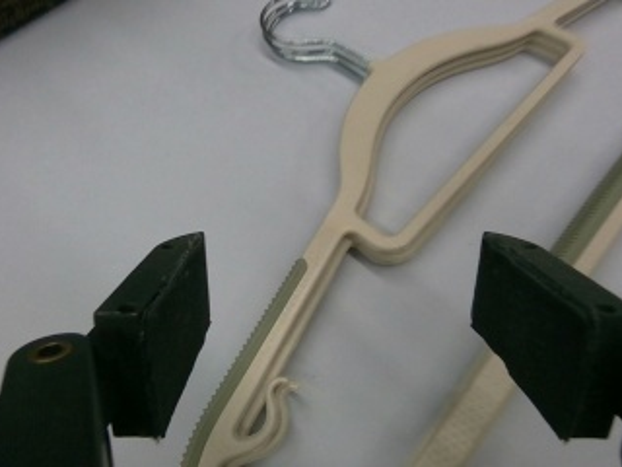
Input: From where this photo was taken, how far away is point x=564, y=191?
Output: About 7.5 in.
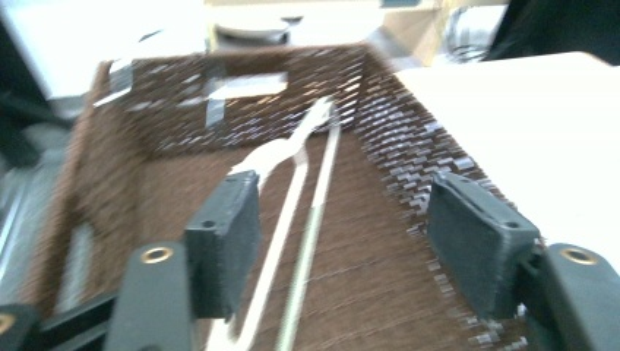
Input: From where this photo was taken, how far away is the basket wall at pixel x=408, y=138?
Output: About 11.4 in.
